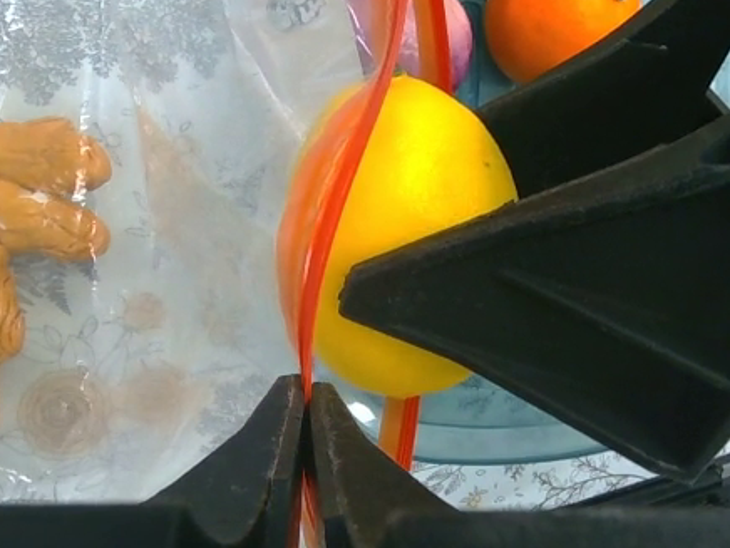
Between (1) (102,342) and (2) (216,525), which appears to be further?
(1) (102,342)

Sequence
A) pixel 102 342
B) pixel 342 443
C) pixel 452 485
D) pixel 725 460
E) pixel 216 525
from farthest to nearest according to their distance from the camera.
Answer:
pixel 725 460, pixel 452 485, pixel 102 342, pixel 342 443, pixel 216 525

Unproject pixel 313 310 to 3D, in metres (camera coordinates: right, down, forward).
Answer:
(-0.011, 0.008, 0.144)

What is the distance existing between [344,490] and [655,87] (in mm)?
154

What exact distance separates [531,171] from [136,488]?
0.224 m

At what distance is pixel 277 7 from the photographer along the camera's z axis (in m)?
0.331

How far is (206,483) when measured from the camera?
8.2 centimetres

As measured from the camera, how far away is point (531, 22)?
1.089 ft

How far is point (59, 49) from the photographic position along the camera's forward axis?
28.4cm

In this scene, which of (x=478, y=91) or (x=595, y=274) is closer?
(x=595, y=274)

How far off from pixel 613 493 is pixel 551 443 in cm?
6.8

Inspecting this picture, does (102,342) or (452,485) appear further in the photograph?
(452,485)

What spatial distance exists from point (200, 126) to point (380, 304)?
0.203 metres

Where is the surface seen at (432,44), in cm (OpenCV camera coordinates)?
(1.8, -6.2, 18.4)

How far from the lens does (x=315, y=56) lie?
0.341m

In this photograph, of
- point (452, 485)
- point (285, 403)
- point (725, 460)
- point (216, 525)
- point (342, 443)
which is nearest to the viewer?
point (216, 525)

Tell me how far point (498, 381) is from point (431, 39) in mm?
96

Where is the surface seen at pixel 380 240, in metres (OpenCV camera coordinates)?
(0.003, -0.007, 0.150)

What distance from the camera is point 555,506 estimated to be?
1.357 feet

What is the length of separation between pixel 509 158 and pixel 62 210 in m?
0.169

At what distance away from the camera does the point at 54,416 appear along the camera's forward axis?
0.279 m

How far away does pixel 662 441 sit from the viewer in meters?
0.135

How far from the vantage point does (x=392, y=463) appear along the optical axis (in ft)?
0.303
